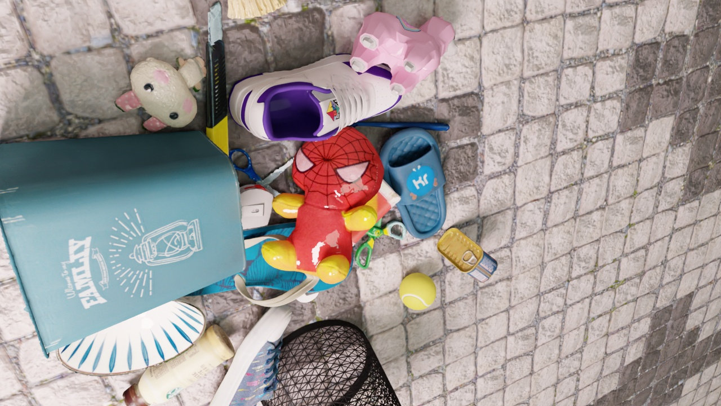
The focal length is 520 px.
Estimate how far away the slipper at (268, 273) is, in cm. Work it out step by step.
Edge pixels: (187, 295), (339, 282)
Actual size across the line of sight ≈ 22.1 cm
Apparent size = sqrt((339 - 187)^2 + (295 - 282)^2) = 153 px
Distance = focal length * actual size / apparent size = 520 * 22.1 / 153 = 75.1 cm
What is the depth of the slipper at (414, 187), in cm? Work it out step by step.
Edge pixels: (402, 129), (426, 238)
Actual size across the line of sight ≈ 17.8 cm
Apparent size = sqrt((426 - 402)^2 + (238 - 129)^2) = 112 px
Distance = focal length * actual size / apparent size = 520 * 17.8 / 112 = 82.6 cm
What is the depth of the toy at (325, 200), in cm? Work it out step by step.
Edge pixels: (353, 127), (285, 270)
Actual size across the line of sight ≈ 21.7 cm
Apparent size = sqrt((353 - 285)^2 + (270 - 127)^2) = 158 px
Distance = focal length * actual size / apparent size = 520 * 21.7 / 158 = 71.4 cm
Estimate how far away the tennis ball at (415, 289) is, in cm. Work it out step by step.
Edge pixels: (417, 272), (417, 310)
Actual size across the line of sight ≈ 6.8 cm
Apparent size = 310 - 272 = 38 px
Distance = focal length * actual size / apparent size = 520 * 6.8 / 38 = 93.1 cm
